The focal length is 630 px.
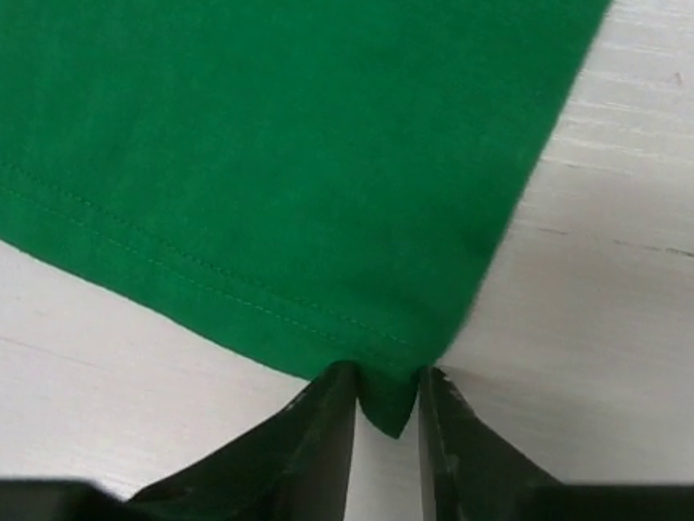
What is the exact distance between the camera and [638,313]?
12.8cm

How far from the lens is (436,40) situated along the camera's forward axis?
0.127m

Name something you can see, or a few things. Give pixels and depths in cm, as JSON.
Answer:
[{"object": "green hem", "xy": [188, 278], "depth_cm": 16.2}]

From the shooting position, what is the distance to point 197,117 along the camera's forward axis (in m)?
0.150

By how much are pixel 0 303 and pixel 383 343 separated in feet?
0.382

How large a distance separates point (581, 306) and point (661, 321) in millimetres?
17

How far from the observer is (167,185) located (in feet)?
0.514

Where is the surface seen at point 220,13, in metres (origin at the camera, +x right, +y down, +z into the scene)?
(-0.026, -0.052, 0.141)

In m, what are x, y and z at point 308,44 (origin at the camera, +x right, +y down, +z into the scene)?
(-0.008, -0.045, 0.136)

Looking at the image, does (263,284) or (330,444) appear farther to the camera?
(263,284)

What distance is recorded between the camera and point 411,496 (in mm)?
161

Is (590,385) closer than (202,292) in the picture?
Yes

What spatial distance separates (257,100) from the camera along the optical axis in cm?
14.3

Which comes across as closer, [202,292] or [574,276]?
[574,276]

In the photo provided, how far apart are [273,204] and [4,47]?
75 millimetres

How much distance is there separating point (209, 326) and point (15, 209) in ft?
0.197

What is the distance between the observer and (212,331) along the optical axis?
16.5 cm

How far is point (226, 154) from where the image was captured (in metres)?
0.149
